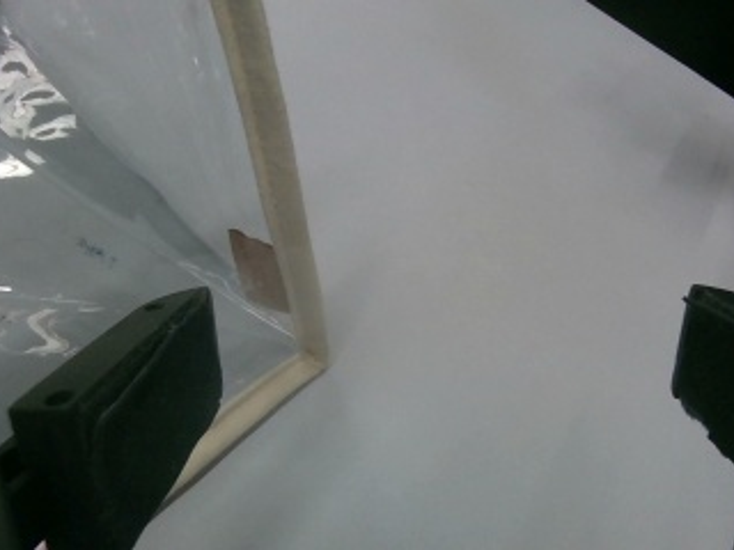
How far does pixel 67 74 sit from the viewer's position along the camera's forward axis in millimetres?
242

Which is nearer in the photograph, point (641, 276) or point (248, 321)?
point (248, 321)

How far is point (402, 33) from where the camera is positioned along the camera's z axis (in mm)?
359

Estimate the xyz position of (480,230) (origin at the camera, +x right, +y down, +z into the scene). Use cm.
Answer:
(6.0, -2.4, 26.1)

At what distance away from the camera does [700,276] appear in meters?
0.292

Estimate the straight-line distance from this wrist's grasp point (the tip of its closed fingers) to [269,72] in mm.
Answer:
66

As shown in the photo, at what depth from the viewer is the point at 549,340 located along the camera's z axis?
229mm

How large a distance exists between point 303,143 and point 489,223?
0.107 metres

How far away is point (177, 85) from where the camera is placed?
0.850 feet

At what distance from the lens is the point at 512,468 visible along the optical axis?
186mm

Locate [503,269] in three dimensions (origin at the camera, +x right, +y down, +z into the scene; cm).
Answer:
(6.9, -0.3, 24.8)

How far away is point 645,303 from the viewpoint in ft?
0.864

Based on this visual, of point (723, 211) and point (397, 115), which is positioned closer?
point (397, 115)

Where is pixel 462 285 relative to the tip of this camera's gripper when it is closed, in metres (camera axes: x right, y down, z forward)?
(0.029, -0.003, 0.121)

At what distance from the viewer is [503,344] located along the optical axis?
22.0cm

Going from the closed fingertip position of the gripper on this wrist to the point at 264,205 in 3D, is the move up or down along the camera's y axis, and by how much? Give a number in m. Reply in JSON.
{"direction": "up", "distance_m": 0.026}

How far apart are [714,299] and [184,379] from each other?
0.279ft

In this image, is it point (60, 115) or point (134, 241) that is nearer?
point (134, 241)

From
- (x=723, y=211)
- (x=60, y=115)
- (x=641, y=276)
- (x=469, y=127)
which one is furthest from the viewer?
(x=723, y=211)

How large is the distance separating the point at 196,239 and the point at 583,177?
0.245 meters

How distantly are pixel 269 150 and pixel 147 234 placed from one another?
104mm

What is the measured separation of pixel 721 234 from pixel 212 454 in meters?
0.347

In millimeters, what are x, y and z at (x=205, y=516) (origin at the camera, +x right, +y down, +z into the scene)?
(-48, 72, 150)

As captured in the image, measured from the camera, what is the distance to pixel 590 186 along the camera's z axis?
315 millimetres

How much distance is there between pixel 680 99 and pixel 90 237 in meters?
0.483

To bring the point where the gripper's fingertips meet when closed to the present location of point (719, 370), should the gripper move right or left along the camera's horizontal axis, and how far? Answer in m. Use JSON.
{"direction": "right", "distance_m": 0.038}

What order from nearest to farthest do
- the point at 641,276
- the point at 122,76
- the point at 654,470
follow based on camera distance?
the point at 654,470
the point at 122,76
the point at 641,276
